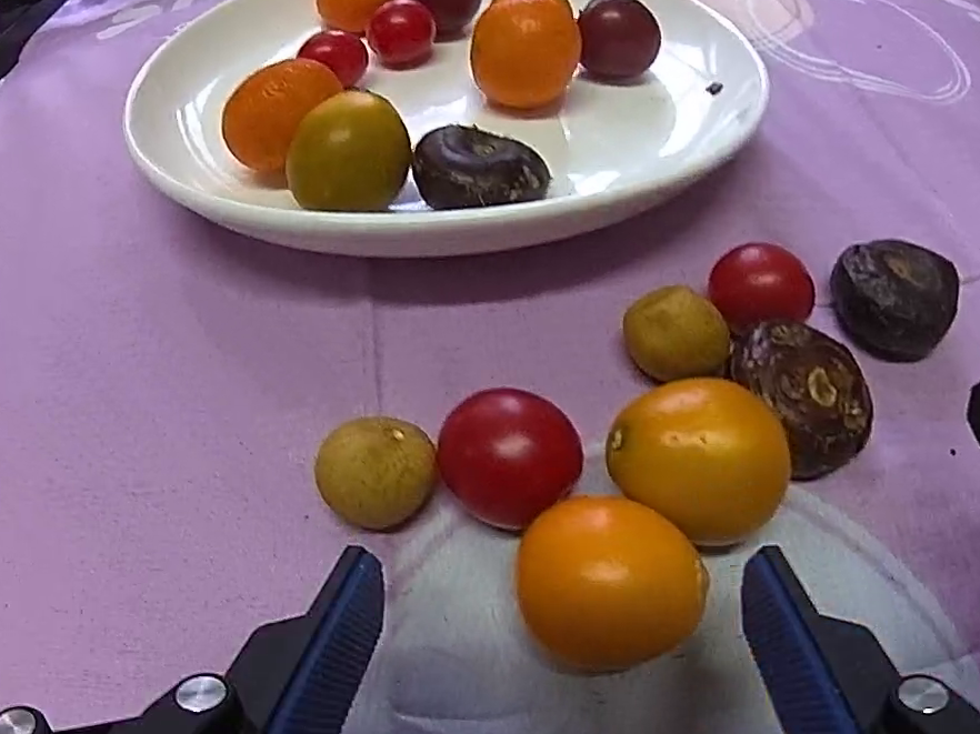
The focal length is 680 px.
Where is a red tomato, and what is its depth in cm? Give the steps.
Position in the image: (511, 453)
Edges: (459, 499), (557, 407)
Apparent size = √((557 - 459)² + (499 - 407)²) = 134 px
Real size ≈ 2.9 cm
Depth = focal length · real size / apparent size = 680 · 2.9 / 134 = 14.7 cm
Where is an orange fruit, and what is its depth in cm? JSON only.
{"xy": [610, 589], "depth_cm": 12.1}
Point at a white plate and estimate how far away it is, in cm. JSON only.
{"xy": [622, 148], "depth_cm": 24.4}
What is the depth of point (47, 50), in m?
0.311
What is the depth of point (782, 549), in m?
0.159
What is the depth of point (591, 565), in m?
0.123
